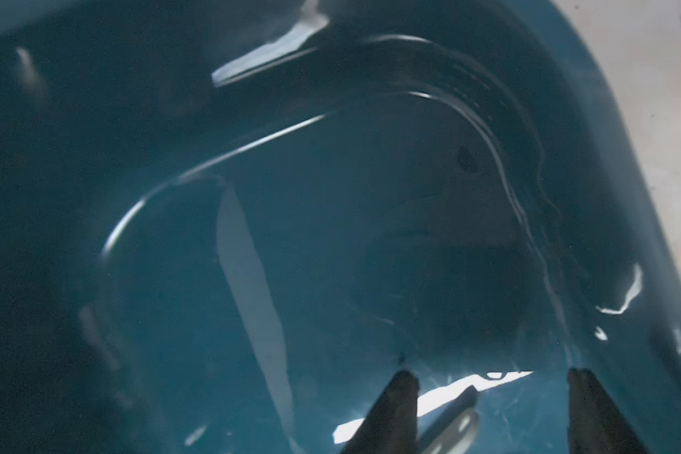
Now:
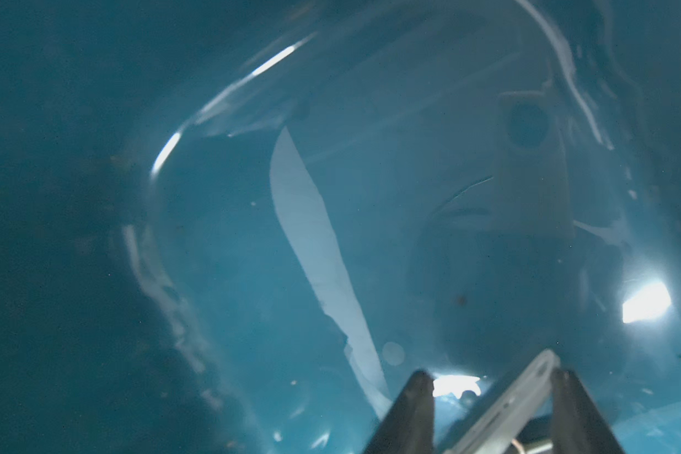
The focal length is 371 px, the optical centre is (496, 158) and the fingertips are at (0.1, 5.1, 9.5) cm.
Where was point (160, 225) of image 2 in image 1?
[113, 282]
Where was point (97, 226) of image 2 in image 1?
[51, 292]
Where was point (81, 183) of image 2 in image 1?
[44, 245]
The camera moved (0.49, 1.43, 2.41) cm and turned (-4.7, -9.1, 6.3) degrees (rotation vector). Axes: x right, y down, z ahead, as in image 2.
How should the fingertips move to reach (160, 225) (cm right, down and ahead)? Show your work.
Match in image 1: (113, 282)
Lens distortion: small
Without the rotation = (113, 282) rotated by (4.7, 9.1, -6.3) degrees = (237, 267)
Shift in x = 237 − 160 = 77 px
Pixels from centre = 237 − 496 = -259 px
Depth = (focal length × move right − pixels from centre × move ahead) / shift = (371 × 0.49 − (-259) × 2.41) / 77 = (181.79 − (-624.19)) / 77 = 805.98 / 77 = 10.5 cm
Right of the camera = (x − centre x) × depth / focal length = (160 − 496) × 10.5 / 371 = -9.5 cm
Down from the camera = (y − centre y) × depth / focal length = (225 − 158) × 10.5 / 371 = 1.9 cm
Offset = (right, down, depth) − fingertips = (-9.5, 1.9, 10.5) − (0.1, 5.1, 9.5) = (-9.6, -3.2, 1.0) cm
If I closed now, would that point be between the fingertips? no
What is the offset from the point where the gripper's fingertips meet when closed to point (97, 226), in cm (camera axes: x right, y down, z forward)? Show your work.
Match in image 1: (51, 292)
Lens distortion: small
Without the rotation = (51, 292) rotated by (4.7, 9.1, -6.3) degrees = (194, 278)
Shift in x = 194 − 97 = 97 px
Pixels from centre = 194 − 496 = -302 px
Depth = (focal length × move right − pixels from centre × move ahead) / shift = (371 × 0.49 − (-302) × 2.41) / 97 = (181.79 − (-727.82)) / 97 = 909.61 / 97 = 9.4 cm
Right of the camera = (x − centre x) × depth / focal length = (97 − 496) × 9.4 / 371 = -10.1 cm
Down from the camera = (y − centre y) × depth / focal length = (226 − 158) × 9.4 / 371 = 1.7 cm
Offset = (right, down, depth) − fingertips = (-10.1, 1.7, 9.4) − (0.1, 5.1, 9.5) = (-10.2, -3.4, -0.1) cm
If I closed now, would that point be between the fingertips? no
